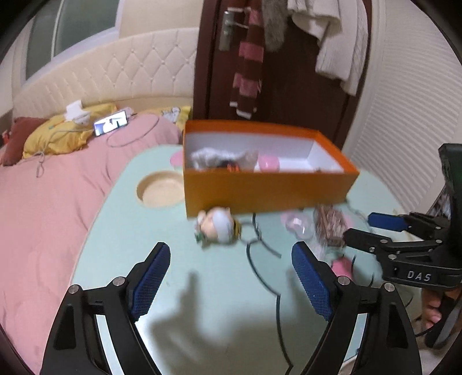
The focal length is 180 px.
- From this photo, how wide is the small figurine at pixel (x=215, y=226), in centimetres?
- Close to 4.6 centimetres.
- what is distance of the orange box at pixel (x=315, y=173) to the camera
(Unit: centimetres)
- 18.5 centimetres, roughly.
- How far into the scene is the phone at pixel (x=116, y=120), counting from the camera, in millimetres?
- Approximately 607 millimetres.
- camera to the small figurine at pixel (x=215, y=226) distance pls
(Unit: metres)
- 0.162 metres, roughly.
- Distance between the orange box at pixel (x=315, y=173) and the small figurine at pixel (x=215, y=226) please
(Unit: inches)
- I'd say 4.9 inches.
